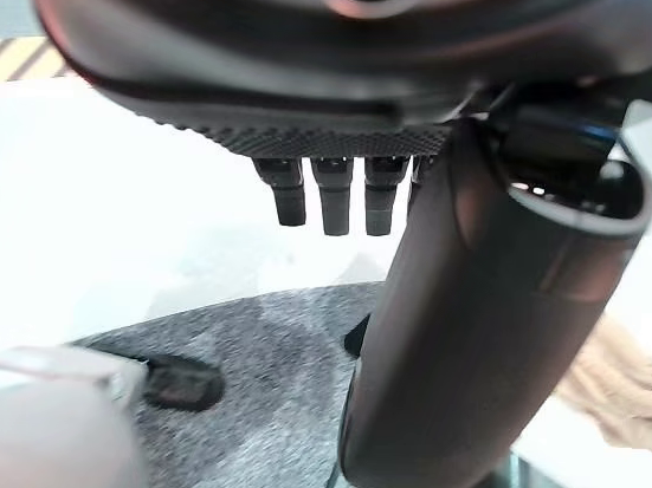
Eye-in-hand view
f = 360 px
[request] What's the distance from my viewpoint to the point at (273, 388)? In inches, please.
[reply] about 22 inches
[request] How far does the camera sit from the point at (250, 121)? In inches, please.
[reply] about 3 inches
[request] Depth to the point at (477, 401), please. In inches, please.
[reply] about 3 inches
[request] what depth is the point at (155, 376) at
In inches, please.
[reply] about 21 inches
[request] How far away from the viewer does the point at (265, 375) sit? In inches, please.
[reply] about 23 inches
[request] How much distance separates the camera from the point at (278, 183)? In inches, please.
[reply] about 5 inches
[request] If you stretched a string from the point at (155, 376) straight to the point at (477, 401), how long would it be? In inches, please.
[reply] about 22 inches
